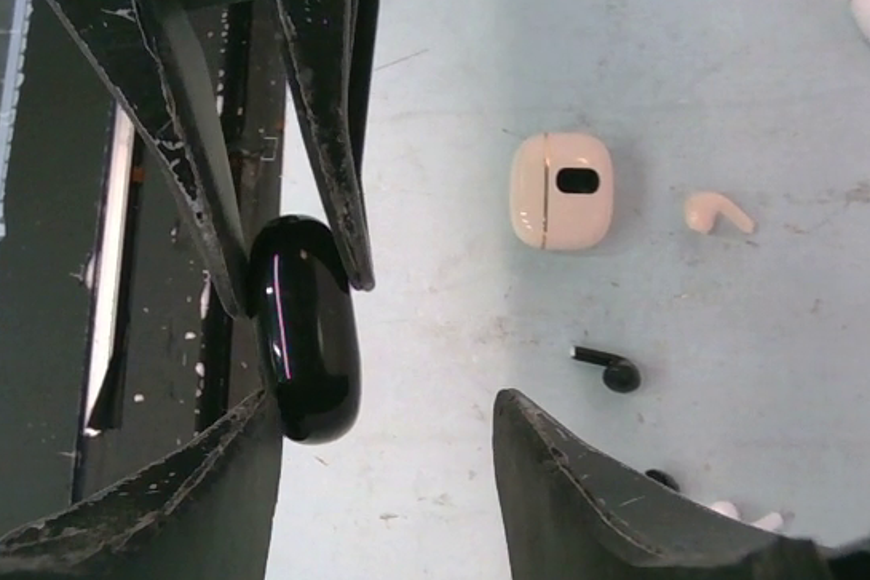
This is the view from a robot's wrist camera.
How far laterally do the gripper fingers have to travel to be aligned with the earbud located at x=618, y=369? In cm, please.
9.9 centimetres to the right
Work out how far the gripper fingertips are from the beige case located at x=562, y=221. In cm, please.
about 17.8 centimetres
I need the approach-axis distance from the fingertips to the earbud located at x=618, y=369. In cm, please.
about 8.8 centimetres
